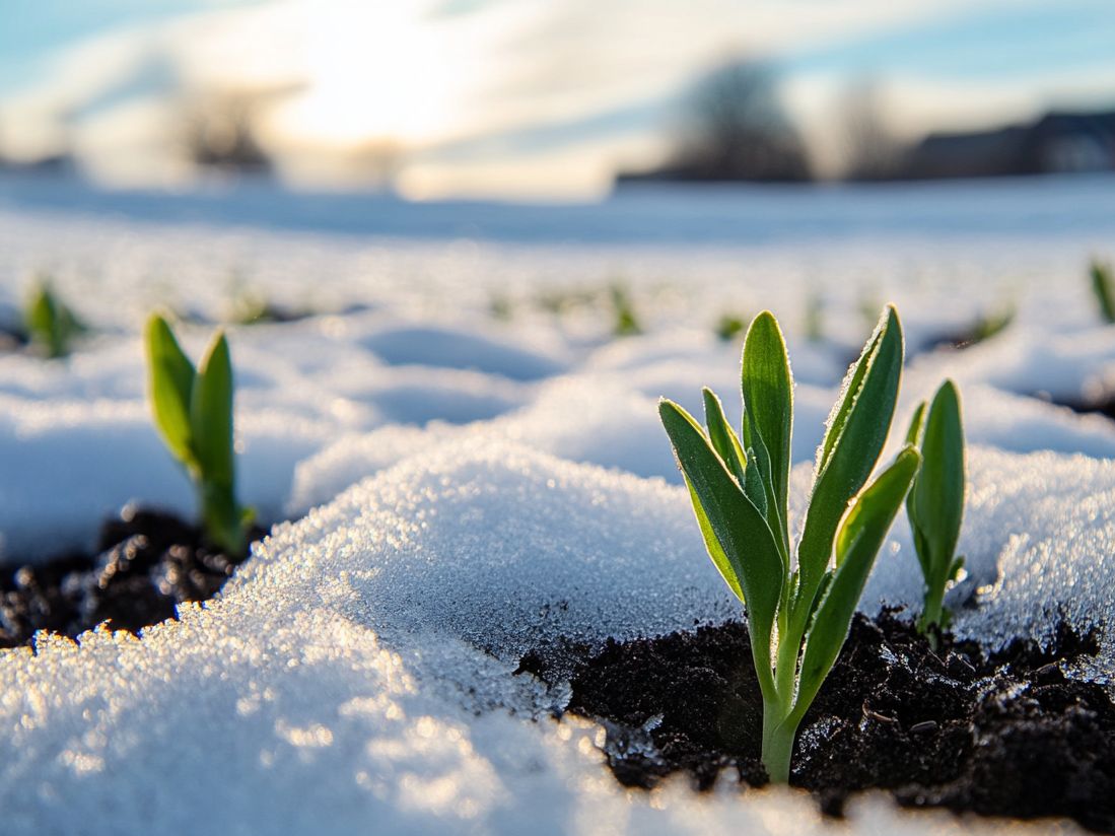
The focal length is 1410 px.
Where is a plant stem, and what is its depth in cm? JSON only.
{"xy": [777, 741], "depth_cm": 26.3}
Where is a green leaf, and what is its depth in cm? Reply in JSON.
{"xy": [849, 450], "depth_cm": 27.0}
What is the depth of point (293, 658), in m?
0.254
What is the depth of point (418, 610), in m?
0.291
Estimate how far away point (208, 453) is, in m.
0.400
